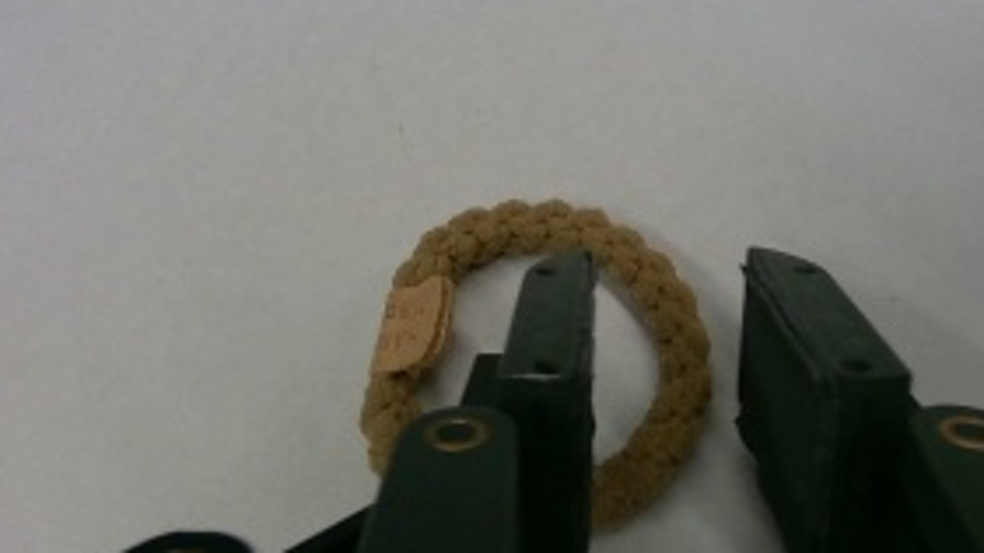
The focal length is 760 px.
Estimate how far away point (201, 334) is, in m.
0.13
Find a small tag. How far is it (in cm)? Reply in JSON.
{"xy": [418, 306], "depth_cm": 12.1}
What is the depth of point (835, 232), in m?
0.12
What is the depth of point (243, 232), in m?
0.14
